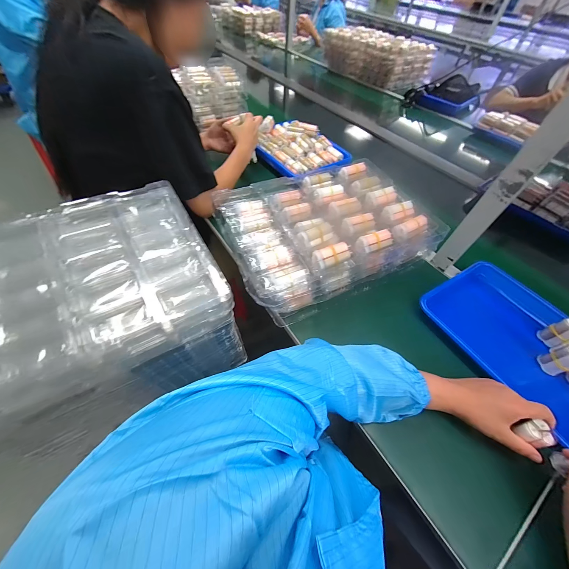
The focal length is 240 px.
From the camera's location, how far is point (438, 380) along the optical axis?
408 millimetres

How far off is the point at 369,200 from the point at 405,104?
1272 millimetres

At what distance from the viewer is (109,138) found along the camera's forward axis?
51.4cm

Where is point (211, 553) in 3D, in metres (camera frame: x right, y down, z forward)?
(-0.033, 0.122, 0.111)

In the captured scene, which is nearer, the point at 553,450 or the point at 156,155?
the point at 553,450

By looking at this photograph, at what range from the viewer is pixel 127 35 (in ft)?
1.417

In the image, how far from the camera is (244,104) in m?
0.918

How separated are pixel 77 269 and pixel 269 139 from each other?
72.9 centimetres

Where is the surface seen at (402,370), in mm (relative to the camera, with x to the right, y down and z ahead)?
(180, 132, 372)

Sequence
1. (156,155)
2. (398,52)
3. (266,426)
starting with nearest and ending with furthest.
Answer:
1. (266,426)
2. (156,155)
3. (398,52)

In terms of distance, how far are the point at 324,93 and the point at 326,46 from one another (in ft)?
0.818

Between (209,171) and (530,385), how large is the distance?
844 mm

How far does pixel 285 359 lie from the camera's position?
0.295 meters

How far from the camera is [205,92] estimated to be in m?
0.848

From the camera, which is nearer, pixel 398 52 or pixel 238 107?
pixel 238 107

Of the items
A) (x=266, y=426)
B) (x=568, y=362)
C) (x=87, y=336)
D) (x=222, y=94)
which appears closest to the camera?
(x=266, y=426)

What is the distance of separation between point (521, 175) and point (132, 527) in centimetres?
61.6

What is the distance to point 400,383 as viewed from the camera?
1.146 feet

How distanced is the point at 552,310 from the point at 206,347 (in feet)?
2.356

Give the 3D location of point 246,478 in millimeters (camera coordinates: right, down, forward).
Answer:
(-20, 106, 133)

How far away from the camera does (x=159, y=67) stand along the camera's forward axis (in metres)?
0.455

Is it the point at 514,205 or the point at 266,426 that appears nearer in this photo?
the point at 266,426

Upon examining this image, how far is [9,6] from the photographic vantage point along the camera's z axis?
1.111m
